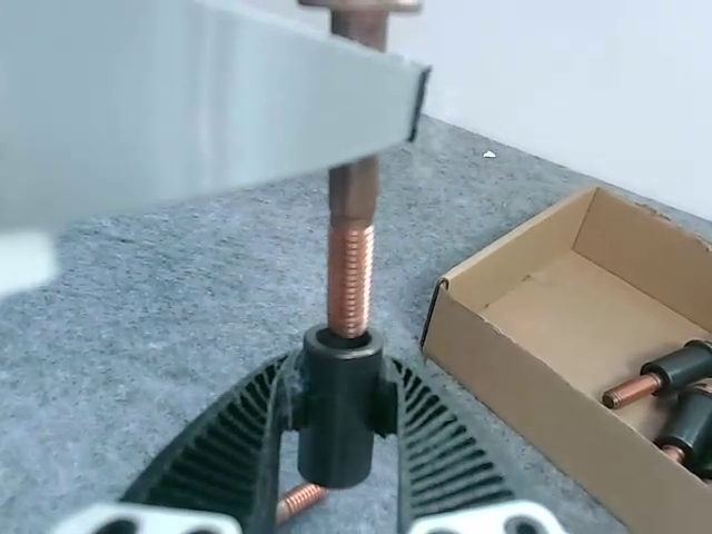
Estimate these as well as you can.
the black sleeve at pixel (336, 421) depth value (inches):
4.4
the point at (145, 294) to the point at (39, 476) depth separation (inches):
3.0
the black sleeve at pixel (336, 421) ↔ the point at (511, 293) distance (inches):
8.4
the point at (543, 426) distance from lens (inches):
8.6
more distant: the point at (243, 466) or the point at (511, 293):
point at (511, 293)
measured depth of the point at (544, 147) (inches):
17.5
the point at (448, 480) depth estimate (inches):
3.3
